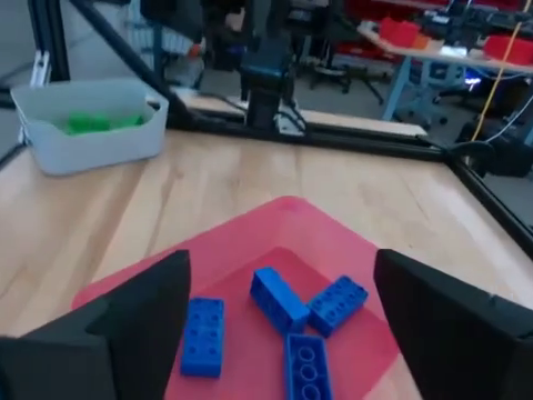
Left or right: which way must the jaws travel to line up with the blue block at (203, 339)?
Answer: Left
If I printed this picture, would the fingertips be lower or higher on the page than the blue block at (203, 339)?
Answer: Higher
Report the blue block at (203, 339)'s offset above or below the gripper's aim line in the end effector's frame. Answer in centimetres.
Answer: Down 14.7 cm
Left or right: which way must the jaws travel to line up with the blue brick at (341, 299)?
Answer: Right
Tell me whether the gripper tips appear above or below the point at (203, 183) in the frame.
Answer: Below
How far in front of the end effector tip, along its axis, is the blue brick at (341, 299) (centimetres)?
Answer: 19.4 cm
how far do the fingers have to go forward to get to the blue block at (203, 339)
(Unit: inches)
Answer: 5.3 in
